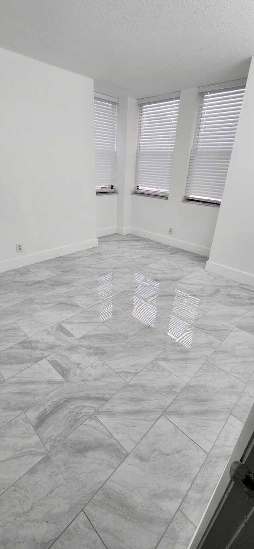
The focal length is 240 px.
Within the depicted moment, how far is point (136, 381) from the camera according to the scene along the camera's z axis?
168 centimetres

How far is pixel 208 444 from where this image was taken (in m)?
1.32

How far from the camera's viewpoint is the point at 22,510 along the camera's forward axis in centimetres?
104

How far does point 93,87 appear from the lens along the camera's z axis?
11.4 ft

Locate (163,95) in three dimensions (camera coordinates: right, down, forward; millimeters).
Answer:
(583, -2848, 3871)

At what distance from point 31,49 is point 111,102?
1.92 m

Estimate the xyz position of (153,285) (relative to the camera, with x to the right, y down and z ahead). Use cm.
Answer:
(33, 14, 305)

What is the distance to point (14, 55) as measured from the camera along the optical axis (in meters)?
2.63

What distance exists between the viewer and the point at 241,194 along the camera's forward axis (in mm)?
2926

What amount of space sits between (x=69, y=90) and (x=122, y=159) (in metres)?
1.48

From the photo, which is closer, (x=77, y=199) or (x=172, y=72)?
(x=172, y=72)

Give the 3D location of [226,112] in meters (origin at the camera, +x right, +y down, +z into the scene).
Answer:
(1.35, -2.19, 3.29)

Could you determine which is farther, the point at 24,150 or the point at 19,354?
the point at 24,150

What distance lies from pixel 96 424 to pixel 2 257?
2543mm

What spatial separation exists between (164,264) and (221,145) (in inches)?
73.2

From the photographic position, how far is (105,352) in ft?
6.34

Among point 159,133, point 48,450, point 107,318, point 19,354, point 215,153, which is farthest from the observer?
point 159,133

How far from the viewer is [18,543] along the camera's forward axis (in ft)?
3.12

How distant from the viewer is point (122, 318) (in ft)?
7.80

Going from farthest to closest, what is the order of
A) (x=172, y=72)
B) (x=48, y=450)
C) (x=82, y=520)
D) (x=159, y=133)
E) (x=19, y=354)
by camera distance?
1. (x=159, y=133)
2. (x=172, y=72)
3. (x=19, y=354)
4. (x=48, y=450)
5. (x=82, y=520)

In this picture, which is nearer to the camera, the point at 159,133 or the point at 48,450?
the point at 48,450

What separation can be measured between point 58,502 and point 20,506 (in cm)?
16

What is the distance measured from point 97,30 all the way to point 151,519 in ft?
11.0
